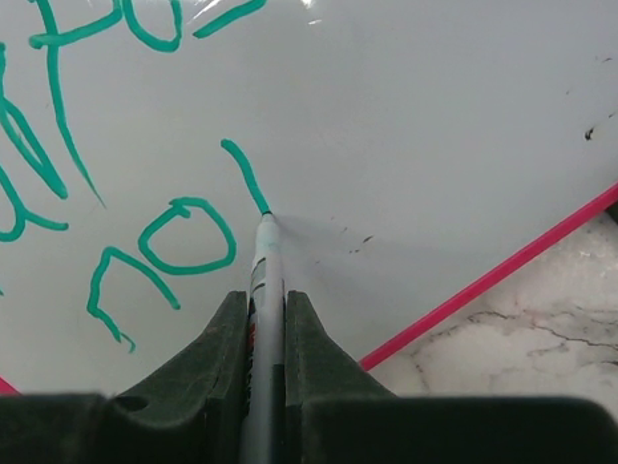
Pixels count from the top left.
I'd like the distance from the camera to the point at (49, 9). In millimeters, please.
158 millimeters
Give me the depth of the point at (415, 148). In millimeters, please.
176 millimeters
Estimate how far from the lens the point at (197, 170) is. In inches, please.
7.0 inches
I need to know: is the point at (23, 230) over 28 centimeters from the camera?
no
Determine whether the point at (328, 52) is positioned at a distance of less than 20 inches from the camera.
yes
